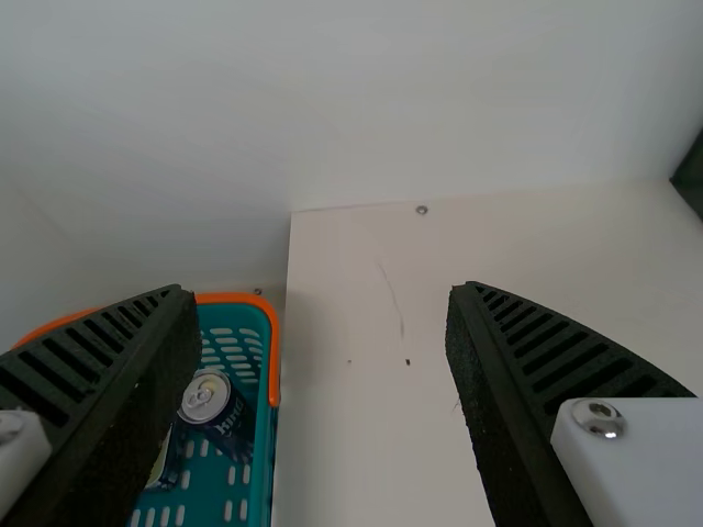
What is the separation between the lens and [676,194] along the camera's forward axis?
51.5 centimetres

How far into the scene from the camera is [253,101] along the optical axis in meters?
0.45

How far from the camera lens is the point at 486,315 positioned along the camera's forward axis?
102mm

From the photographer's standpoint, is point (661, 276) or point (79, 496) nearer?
point (79, 496)

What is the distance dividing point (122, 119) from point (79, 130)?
53 mm

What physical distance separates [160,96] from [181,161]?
0.08 m

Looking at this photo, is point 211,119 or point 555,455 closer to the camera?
point 555,455

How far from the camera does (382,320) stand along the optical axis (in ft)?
1.50

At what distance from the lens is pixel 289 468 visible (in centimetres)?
37.6

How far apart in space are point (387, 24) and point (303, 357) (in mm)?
330

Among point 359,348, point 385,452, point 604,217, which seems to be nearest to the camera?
point 385,452

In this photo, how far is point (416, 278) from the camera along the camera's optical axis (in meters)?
0.48

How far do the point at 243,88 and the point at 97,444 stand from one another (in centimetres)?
42.3

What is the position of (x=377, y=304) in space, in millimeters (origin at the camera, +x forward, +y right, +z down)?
(468, 28, 52)

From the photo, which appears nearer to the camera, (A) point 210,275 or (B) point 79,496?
(B) point 79,496

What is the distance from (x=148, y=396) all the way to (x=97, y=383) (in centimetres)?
1.1

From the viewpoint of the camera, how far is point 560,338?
8.9cm

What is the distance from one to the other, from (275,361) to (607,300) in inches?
13.48

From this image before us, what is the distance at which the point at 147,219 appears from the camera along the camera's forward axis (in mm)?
568

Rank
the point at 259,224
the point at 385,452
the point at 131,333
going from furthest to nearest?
the point at 259,224 > the point at 385,452 > the point at 131,333

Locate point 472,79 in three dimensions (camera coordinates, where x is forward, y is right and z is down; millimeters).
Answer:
(433, 123, -180)

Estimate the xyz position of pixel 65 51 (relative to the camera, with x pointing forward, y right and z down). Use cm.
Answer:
(40.0, -27.0, -19.4)

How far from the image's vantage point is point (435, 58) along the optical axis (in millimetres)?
416
